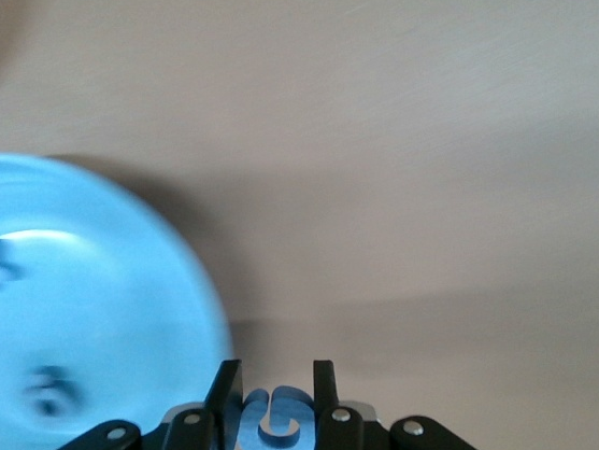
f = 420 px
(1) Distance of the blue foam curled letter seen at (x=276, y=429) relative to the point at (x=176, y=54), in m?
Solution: 0.17
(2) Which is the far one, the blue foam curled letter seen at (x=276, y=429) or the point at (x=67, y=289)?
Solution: point at (x=67, y=289)
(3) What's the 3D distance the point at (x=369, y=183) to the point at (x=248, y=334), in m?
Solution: 0.10
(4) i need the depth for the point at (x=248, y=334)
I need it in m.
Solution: 0.22
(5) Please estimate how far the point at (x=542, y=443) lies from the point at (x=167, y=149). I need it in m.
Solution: 0.26
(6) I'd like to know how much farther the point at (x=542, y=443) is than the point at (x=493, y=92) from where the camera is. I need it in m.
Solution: 0.03
